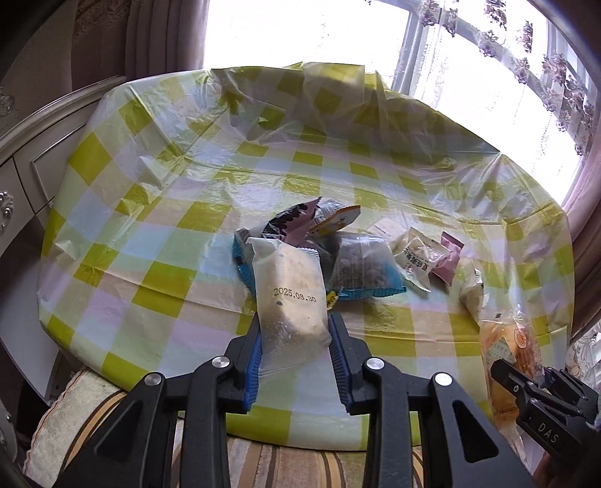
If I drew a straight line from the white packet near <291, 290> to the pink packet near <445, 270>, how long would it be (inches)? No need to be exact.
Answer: ~9 in
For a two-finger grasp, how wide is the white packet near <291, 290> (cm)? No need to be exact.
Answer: ~4 cm
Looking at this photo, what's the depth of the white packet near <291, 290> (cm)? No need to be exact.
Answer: ~12 cm
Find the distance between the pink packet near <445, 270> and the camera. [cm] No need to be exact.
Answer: ~24 cm
